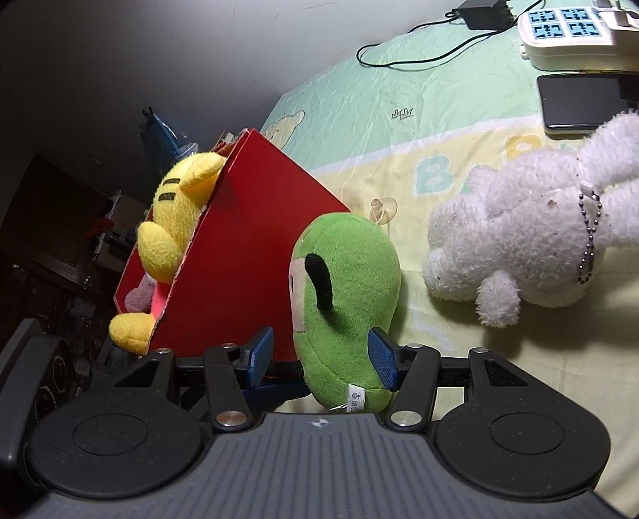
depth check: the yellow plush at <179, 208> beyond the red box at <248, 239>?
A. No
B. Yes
A.

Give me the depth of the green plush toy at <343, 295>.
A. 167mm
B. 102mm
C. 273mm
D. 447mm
A.

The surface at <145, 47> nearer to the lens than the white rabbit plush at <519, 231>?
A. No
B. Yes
A.

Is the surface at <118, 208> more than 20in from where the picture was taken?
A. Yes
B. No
A.

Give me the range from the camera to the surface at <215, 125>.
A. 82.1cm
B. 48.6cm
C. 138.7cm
A.

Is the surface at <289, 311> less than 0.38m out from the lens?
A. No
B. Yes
B.

